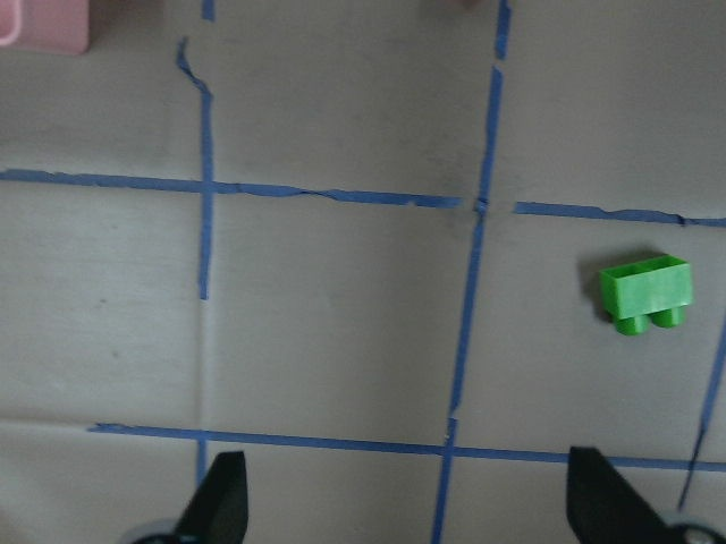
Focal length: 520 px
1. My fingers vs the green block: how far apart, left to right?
9.0 inches to the right.
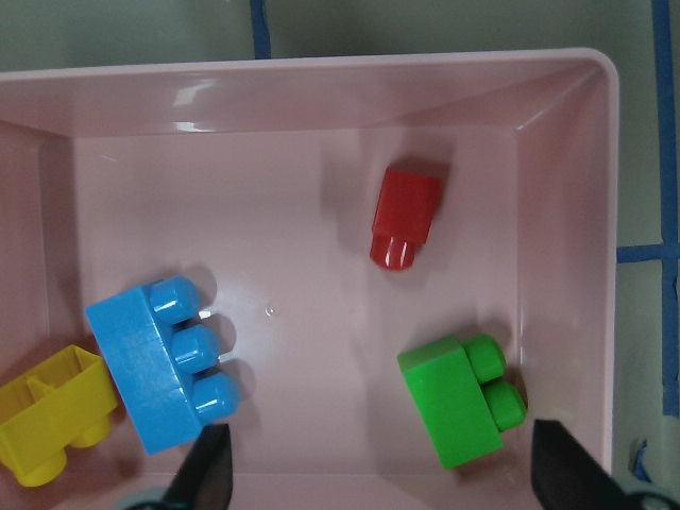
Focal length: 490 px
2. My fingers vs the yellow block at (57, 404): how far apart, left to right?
6.7 inches to the left.
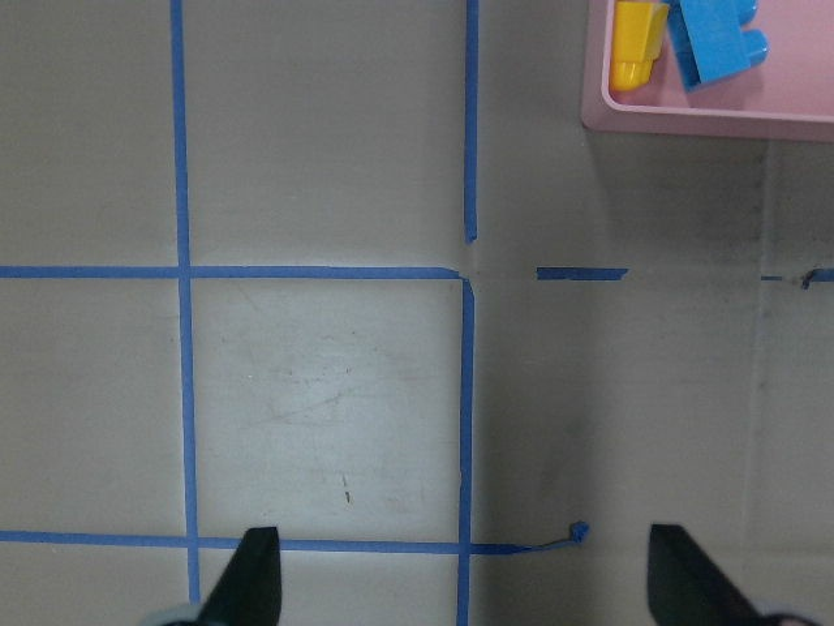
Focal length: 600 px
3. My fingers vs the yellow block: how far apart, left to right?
5.5 inches to the right.
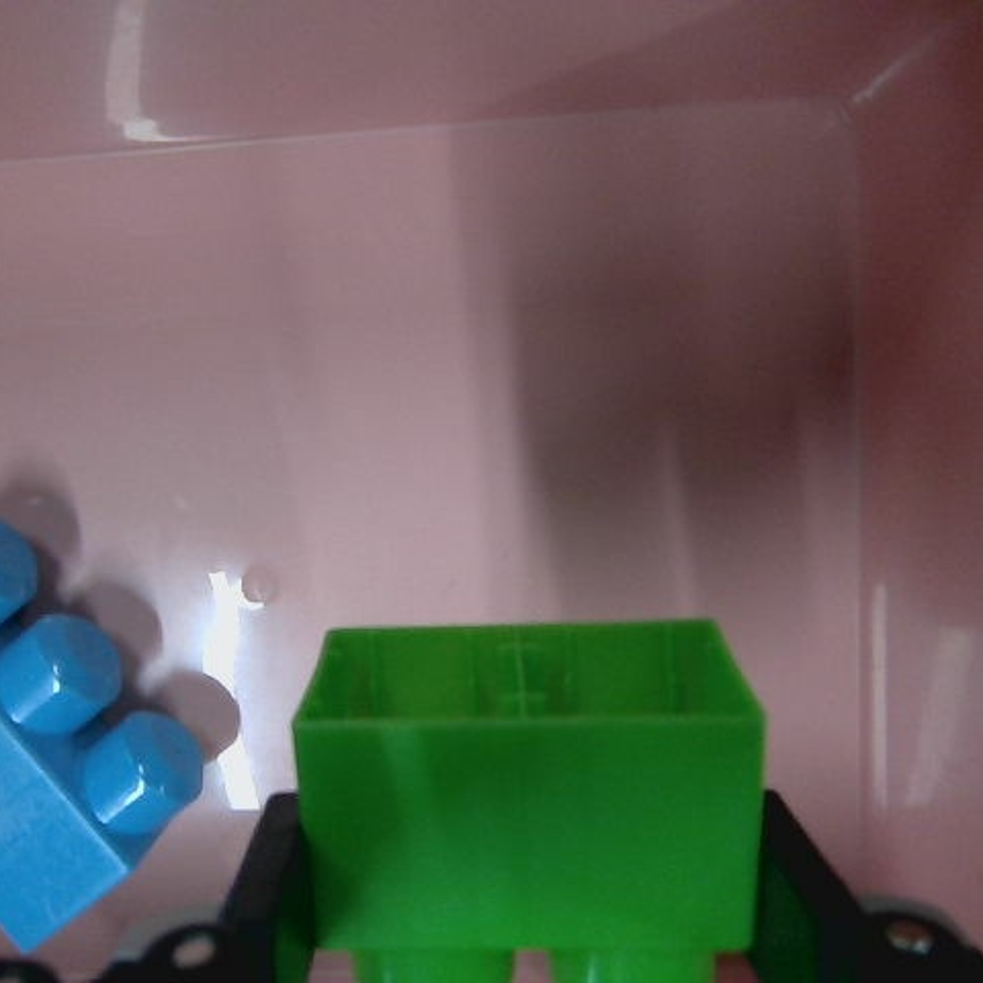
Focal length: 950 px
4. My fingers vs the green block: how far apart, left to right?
0.1 inches to the left.
